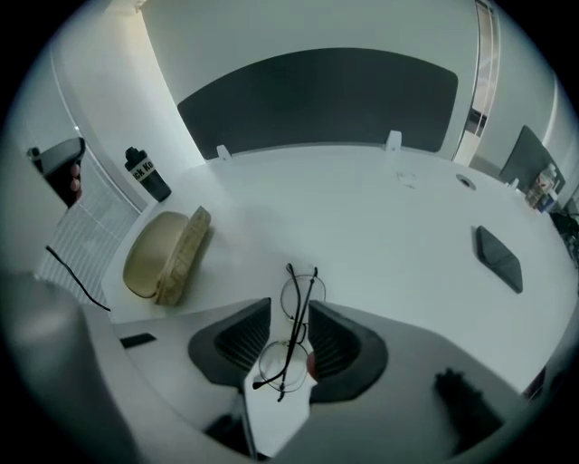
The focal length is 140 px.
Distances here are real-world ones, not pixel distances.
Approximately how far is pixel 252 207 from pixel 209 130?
0.361m

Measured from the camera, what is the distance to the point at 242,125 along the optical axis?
32.8cm

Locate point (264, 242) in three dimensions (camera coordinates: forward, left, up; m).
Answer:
(0.189, 0.037, -0.016)

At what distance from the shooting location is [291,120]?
0.990 feet

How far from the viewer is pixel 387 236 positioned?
0.514 ft

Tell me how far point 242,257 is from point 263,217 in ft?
0.242

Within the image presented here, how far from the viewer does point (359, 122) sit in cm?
26.8

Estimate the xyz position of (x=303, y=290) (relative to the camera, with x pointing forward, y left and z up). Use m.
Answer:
(0.140, -0.013, -0.064)

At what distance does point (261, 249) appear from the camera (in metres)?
0.182

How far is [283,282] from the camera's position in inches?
5.86

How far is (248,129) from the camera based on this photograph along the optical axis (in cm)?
33.8

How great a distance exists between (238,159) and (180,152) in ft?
1.319

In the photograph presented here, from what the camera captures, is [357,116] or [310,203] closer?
[310,203]

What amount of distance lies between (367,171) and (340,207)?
0.408ft

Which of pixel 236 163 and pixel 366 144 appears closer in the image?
pixel 366 144

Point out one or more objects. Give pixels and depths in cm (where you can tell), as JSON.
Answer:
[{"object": "folded glasses", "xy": [283, 363]}, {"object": "white table", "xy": [381, 227], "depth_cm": 16.7}]

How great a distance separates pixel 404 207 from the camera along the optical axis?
179 mm

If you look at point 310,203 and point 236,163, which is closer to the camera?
point 310,203
